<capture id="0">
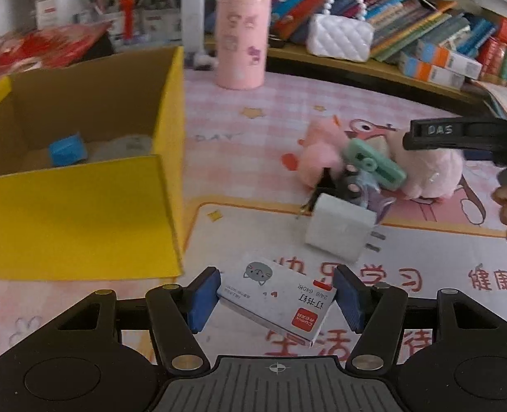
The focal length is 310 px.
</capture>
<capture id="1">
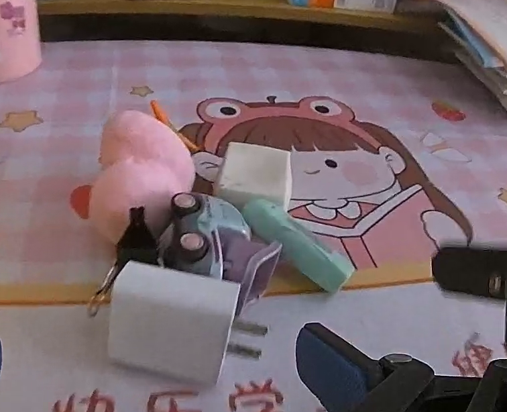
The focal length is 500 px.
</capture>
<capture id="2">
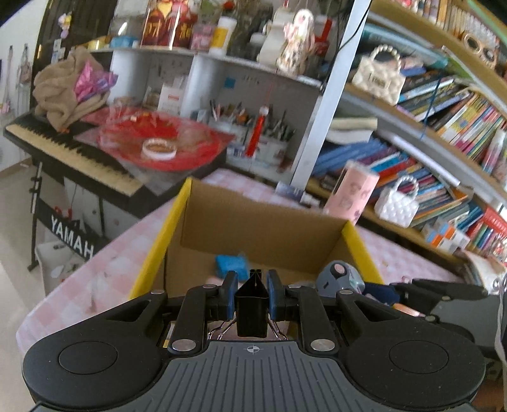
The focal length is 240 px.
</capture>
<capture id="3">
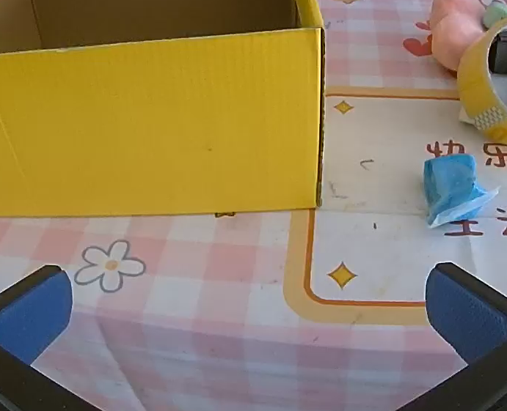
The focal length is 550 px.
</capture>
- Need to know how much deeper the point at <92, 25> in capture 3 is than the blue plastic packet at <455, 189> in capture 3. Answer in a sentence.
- The extra depth of the point at <92, 25> in capture 3 over the blue plastic packet at <455, 189> in capture 3 is 0.162 m.
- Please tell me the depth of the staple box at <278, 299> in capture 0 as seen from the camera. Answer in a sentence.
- Measured from the camera, the staple box at <278, 299> in capture 0 is 0.130 m away.
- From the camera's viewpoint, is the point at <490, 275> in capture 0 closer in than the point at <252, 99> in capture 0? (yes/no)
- yes
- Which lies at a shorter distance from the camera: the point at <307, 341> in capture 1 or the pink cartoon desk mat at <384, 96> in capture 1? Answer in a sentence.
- Between the point at <307, 341> in capture 1 and the pink cartoon desk mat at <384, 96> in capture 1, the lens is nearest to the point at <307, 341> in capture 1.
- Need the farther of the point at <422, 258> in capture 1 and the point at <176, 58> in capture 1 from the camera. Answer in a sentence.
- Between the point at <422, 258> in capture 1 and the point at <176, 58> in capture 1, the object deeper in the scene is the point at <176, 58> in capture 1.
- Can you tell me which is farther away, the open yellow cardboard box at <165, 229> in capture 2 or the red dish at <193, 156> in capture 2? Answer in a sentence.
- Of the two, the open yellow cardboard box at <165, 229> in capture 2 and the red dish at <193, 156> in capture 2, the farther is the red dish.
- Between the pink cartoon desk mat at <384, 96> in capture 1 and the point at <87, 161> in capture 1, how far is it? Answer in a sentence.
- The real-world distance between the point at <87, 161> in capture 1 and the pink cartoon desk mat at <384, 96> in capture 1 is approximately 0.300 m.
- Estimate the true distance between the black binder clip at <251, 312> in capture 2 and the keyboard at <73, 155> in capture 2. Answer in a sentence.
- distance from the black binder clip at <251, 312> in capture 2 to the keyboard at <73, 155> in capture 2 is roughly 0.608 m
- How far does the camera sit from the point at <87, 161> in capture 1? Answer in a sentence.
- The camera is separated from the point at <87, 161> in capture 1 by 0.335 m.
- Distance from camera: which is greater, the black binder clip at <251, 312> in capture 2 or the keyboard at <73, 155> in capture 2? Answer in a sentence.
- Ranking the black binder clip at <251, 312> in capture 2 and the keyboard at <73, 155> in capture 2 by depth, the farther comes out as the keyboard.
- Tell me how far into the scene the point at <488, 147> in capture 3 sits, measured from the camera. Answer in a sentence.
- The z-distance from the camera to the point at <488, 147> in capture 3 is 0.357 m.
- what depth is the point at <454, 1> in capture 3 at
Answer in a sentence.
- The estimated depth of the point at <454, 1> in capture 3 from the camera is 0.406 m.
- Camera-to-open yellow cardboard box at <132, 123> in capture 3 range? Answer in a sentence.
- The depth of the open yellow cardboard box at <132, 123> in capture 3 is 0.280 m.
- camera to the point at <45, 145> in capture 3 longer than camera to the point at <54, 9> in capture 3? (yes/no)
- no
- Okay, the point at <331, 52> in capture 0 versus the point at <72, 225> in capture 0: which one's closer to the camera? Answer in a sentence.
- The point at <331, 52> in capture 0 and the point at <72, 225> in capture 0 differ in depth, and the closer of them is the point at <72, 225> in capture 0.
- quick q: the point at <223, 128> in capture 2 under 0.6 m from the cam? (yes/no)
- no
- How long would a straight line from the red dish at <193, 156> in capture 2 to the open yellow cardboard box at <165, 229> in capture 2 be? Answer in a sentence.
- The segment joining the red dish at <193, 156> in capture 2 and the open yellow cardboard box at <165, 229> in capture 2 has a length of 0.347 m.
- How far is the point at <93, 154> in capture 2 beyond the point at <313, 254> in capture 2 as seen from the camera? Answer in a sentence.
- Along the optical axis, the point at <93, 154> in capture 2 is offset behind the point at <313, 254> in capture 2 by 0.101 m.
